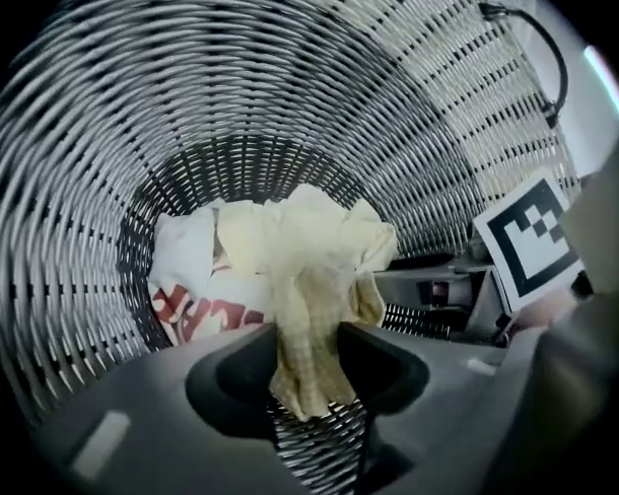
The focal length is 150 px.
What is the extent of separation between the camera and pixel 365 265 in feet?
0.479

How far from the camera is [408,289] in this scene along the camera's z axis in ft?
0.412

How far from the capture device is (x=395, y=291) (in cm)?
13.7

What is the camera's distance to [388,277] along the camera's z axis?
0.142m

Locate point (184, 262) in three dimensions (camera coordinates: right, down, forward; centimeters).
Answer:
(-11.4, 1.3, 11.5)

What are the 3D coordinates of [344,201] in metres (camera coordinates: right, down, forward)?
(0.059, -0.078, 0.248)

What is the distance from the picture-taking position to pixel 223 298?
12.8cm

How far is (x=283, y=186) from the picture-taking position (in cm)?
23.6

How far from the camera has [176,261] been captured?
0.111m

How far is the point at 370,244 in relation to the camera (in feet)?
0.503

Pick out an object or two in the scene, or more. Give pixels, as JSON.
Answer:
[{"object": "yellow garment", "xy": [303, 244]}]
